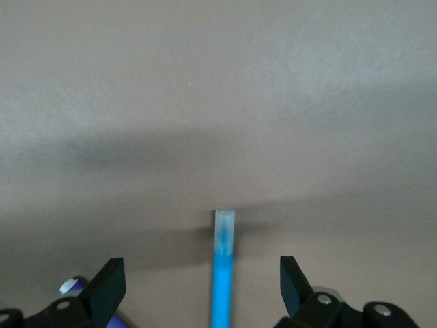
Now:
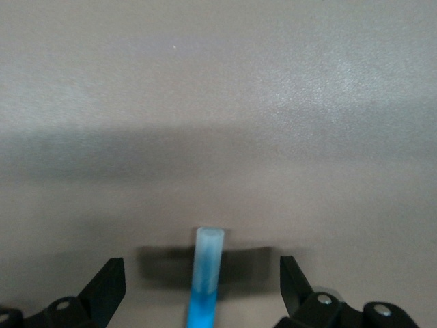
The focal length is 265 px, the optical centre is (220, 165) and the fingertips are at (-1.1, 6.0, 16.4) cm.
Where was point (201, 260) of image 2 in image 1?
[219, 233]
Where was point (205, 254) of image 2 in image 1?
[222, 229]
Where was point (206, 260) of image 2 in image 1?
[223, 233]
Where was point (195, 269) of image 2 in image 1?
[216, 240]
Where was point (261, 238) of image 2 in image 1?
[267, 215]
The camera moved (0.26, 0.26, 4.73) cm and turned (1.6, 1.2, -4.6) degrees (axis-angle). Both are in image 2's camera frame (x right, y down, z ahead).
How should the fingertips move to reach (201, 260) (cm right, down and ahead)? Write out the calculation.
Same point in image 1: (219, 233)
Lens distortion: small
Corrected for the turn = (219, 233) rotated by (-1.6, -1.2, 4.6) degrees = (208, 240)
Disparity in y = 240 - 260 = -20 px
Pixels from centre = 240 - 165 = 75 px
Depth = (focal length · move down - pixels from centre · move ahead) / disparity = (265 · 0.26 - 75 · 4.73) / (-20) = (68.9 - 354.75) / (-20) = -285.85 / (-20) = 14.3 cm
Right of the camera = (x - centre x) · depth / focal length = (201 - 220) · 14.3 / 265 = -1.0 cm
Down from the camera = (y - centre y) · depth / focal length = (260 - 165) · 14.3 / 265 = 5.1 cm
Offset = (right, down, depth) - fingertips = (-1.0, 5.1, 14.3) - (-1.1, 6.0, 16.4) = (0.1, -0.9, -2.1) cm
Between the fingers? maybe
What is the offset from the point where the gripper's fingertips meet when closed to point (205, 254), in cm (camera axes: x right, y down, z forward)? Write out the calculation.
Same point in image 1: (222, 229)
Lens distortion: small
Corrected for the turn = (222, 229) rotated by (-1.6, -1.2, 4.6) degrees = (211, 237)
Disparity in y = 237 - 254 = -17 px
Pixels from centre = 237 - 165 = 72 px
Depth = (focal length · move down - pixels from centre · move ahead) / disparity = (265 · 0.26 - 72 · 4.73) / (-17) = (68.9 - 340.56) / (-17) = -271.66 / (-17) = 16.0 cm
Right of the camera = (x - centre x) · depth / focal length = (205 - 220) · 16.0 / 265 = -0.9 cm
Down from the camera = (y - centre y) · depth / focal length = (254 - 165) · 16.0 / 265 = 5.4 cm
Offset = (right, down, depth) - fingertips = (-0.9, 5.4, 16.0) - (-1.1, 6.0, 16.4) = (0.2, -0.6, -0.4) cm
Between the fingers? yes
